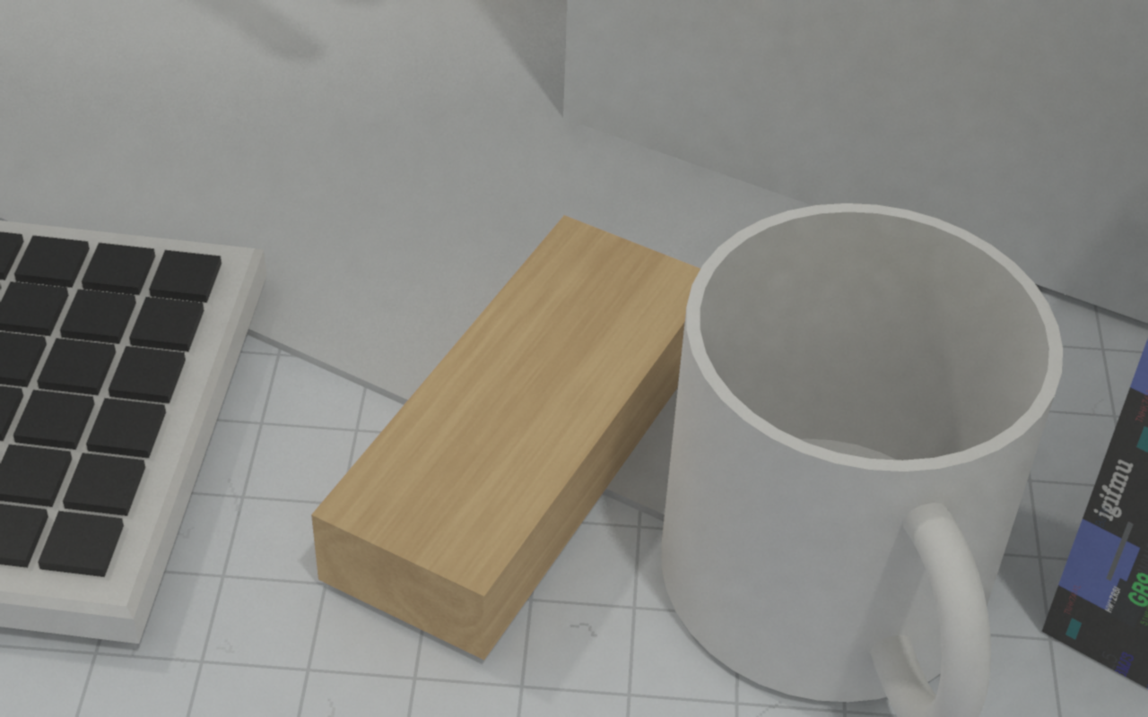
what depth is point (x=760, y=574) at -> 42.4 cm
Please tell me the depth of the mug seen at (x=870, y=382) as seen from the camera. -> 48.3 cm
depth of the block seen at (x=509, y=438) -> 46.9 cm
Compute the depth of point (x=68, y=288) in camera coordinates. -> 51.8 cm
